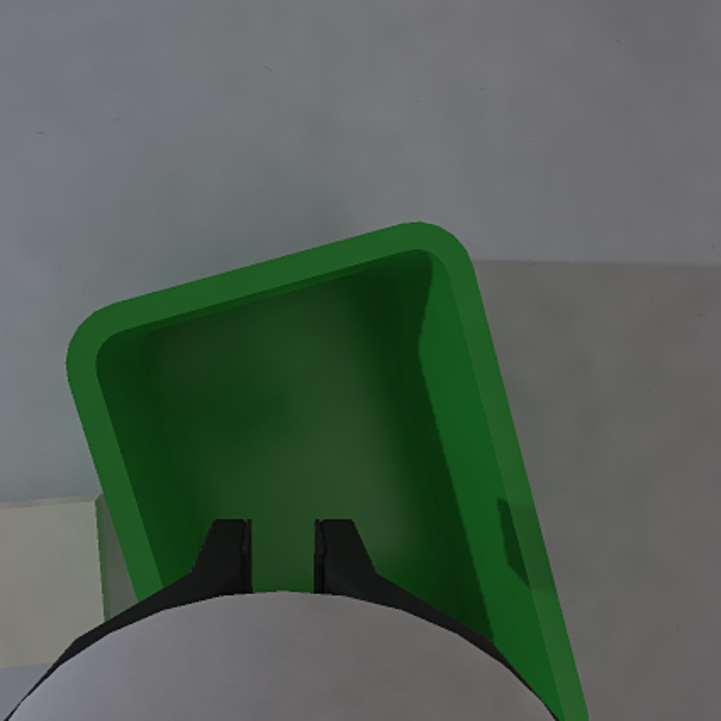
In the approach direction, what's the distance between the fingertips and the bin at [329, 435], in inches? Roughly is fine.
4 inches
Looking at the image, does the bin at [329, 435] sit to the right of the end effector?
yes
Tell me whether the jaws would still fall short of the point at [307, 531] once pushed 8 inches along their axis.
no
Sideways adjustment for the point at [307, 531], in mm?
10 millimeters to the right
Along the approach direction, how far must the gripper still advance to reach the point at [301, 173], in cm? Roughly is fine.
12 centimeters
